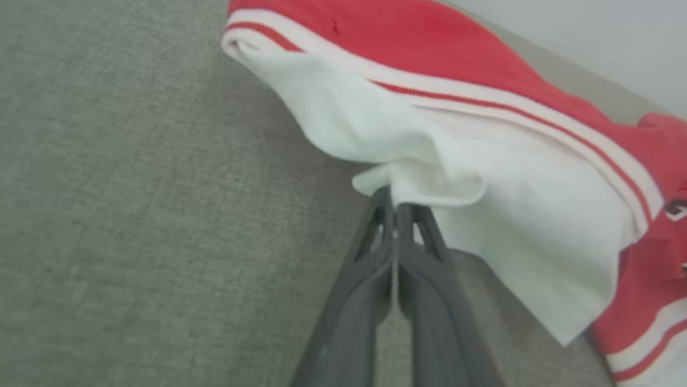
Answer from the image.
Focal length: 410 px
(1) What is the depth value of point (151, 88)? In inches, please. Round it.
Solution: 6 inches
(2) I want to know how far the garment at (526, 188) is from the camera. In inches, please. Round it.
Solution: 5 inches
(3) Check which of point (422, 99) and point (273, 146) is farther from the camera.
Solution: point (273, 146)
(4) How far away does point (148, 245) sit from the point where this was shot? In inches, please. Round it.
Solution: 5 inches
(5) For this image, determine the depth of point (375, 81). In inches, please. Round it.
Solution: 5 inches
